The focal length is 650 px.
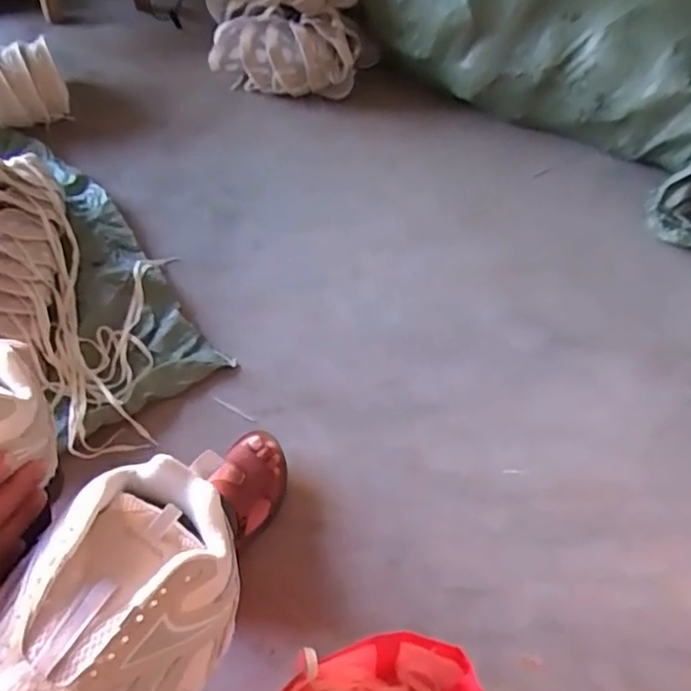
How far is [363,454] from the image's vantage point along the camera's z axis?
40.85 inches

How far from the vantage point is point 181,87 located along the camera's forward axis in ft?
4.82

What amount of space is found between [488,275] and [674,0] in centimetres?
68.8

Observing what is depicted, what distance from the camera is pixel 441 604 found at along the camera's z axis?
0.90 meters

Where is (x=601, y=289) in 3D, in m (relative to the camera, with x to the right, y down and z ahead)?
(0.498, -0.110, 1.282)

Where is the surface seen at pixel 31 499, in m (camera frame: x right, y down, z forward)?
(-0.227, 0.111, 0.457)

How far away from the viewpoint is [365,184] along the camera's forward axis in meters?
1.41

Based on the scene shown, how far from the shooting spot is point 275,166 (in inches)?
54.70

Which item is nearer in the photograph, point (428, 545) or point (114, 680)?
point (114, 680)

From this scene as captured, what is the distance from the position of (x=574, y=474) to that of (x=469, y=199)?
0.65m

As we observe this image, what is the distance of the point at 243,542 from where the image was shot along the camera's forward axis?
0.89 metres

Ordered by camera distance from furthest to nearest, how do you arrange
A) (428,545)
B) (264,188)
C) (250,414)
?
(264,188)
(250,414)
(428,545)

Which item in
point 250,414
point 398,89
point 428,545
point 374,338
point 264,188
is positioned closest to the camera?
point 428,545

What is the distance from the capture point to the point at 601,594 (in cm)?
94.8

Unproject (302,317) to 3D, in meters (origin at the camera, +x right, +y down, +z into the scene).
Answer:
(-0.079, -0.051, 1.168)

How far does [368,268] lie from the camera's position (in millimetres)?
1255

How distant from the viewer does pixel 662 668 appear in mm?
892

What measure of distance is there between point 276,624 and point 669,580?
57.7 cm

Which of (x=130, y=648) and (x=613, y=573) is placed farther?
(x=613, y=573)

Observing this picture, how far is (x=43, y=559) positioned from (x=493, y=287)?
39.86 inches

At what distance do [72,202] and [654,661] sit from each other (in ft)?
3.93

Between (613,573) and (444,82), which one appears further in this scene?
(444,82)

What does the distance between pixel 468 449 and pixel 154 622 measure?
2.413ft
